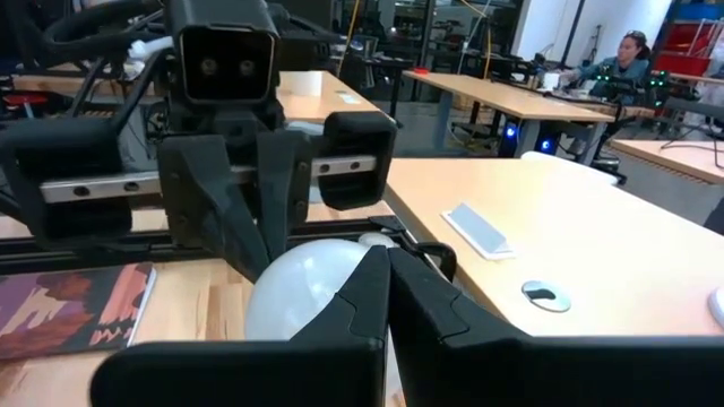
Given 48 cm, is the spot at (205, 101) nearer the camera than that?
yes

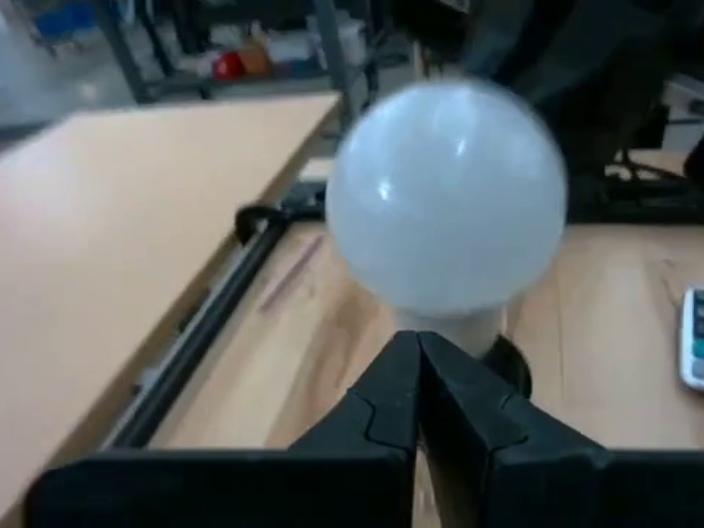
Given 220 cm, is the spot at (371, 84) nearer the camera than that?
no

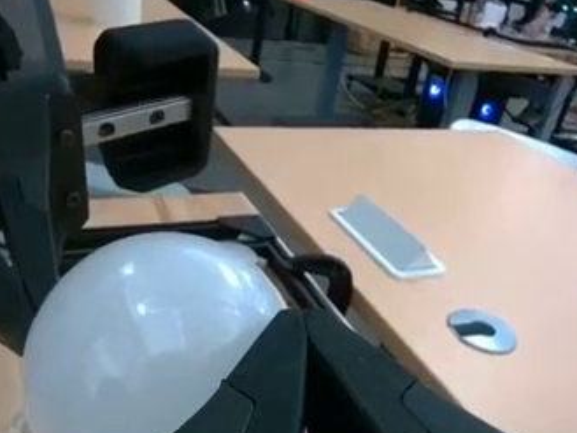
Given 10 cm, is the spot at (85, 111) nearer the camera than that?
no

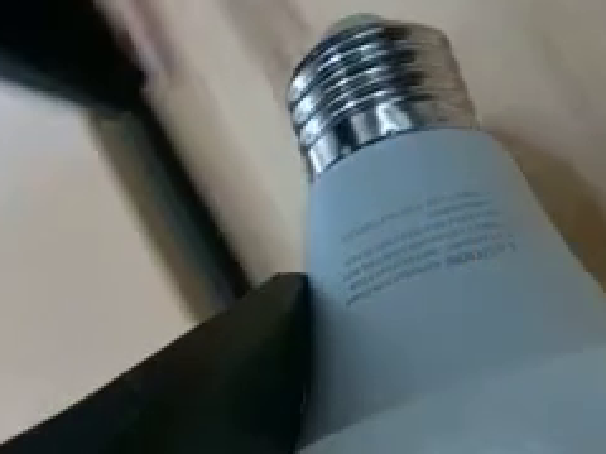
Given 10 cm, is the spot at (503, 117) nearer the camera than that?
no

